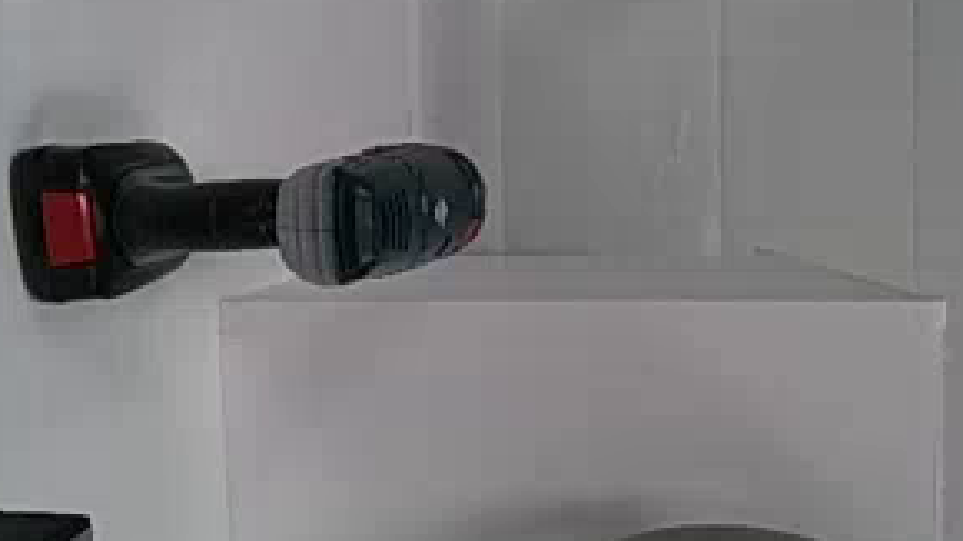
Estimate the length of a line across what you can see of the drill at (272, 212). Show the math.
Actual span ≈ 18.9 cm
Opposite edges: (16, 226), (484, 202)
Span in pixels = √((484 - 16)² + (226 - 202)²) = 469 px
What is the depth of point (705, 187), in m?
0.949
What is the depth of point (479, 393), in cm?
41.5
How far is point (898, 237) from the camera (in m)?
0.909
